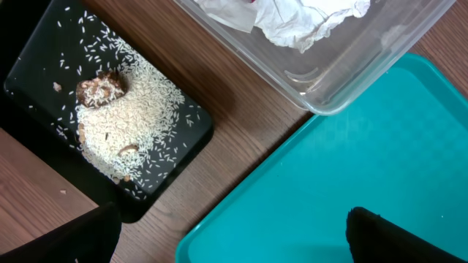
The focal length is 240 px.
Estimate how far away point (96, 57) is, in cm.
30.2
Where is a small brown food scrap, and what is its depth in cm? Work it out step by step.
Location: (99, 90)
Endpoints: (78, 100), (123, 79)
Size in pixels = sqrt((123 - 78)^2 + (100 - 79)^2) = 50 px
Physical size ≈ 6.3 cm
Depth = focal length * physical size / size in pixels = 240 * 6.3 / 50 = 30.2 cm
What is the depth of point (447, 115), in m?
0.28
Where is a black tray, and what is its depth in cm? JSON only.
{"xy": [34, 47], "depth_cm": 30.7}
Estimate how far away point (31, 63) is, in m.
0.31
